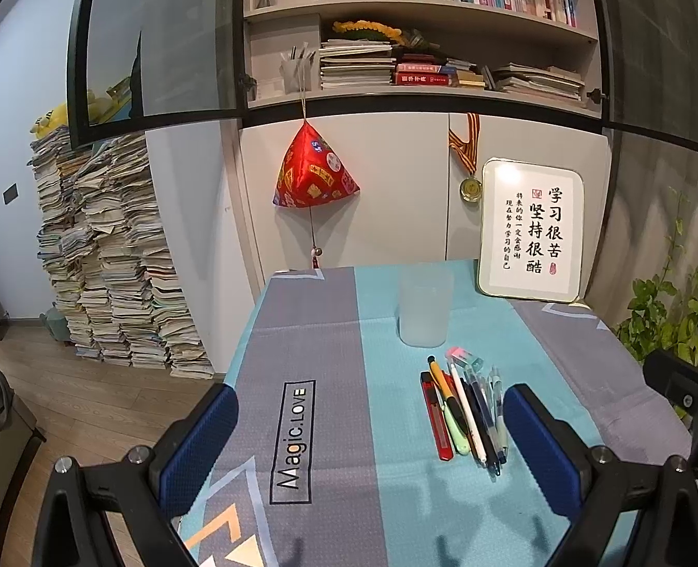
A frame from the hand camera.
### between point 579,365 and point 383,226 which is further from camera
point 383,226

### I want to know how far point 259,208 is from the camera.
31.5 in

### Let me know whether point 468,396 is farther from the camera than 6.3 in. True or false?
true

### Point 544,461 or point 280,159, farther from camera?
point 280,159

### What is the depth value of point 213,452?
3.4 in

